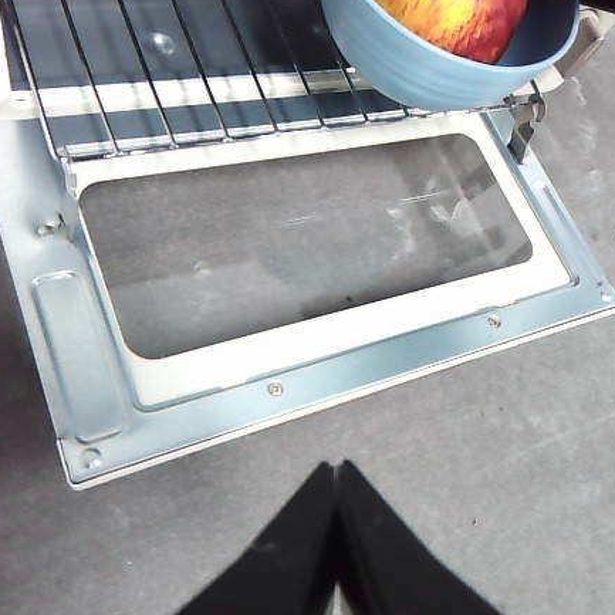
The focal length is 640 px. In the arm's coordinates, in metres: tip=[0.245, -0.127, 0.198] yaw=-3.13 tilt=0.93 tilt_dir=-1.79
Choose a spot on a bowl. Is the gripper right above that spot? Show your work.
Bowl: pixel (441, 68)
Spot straight below the gripper: (217, 604)
Error right in the image: about 0.056 m
Error up in the image: about 0.187 m
Image right, in the arm's axes = (cos(yaw), sin(yaw)) = (cos(-3.13), sin(-3.13)) = (-1.000, -0.012)
Image up, in the arm's axes = (-sin(yaw), cos(yaw)) = (0.012, -1.000)
Move = error right * image right + error up * image up = 0.056 * (-1.000, -0.012) + 0.187 * (0.012, -1.000) = (-0.054, -0.188) m
Goal = tip + move = (0.245, -0.127) + (-0.054, -0.188) = (0.191, -0.315) m
Length of the move = sqrt((-0.054)^2 + (-0.188)^2) = 0.196 m
Lined up (within 0.02 m)? 0.196 >= 0.02, so no
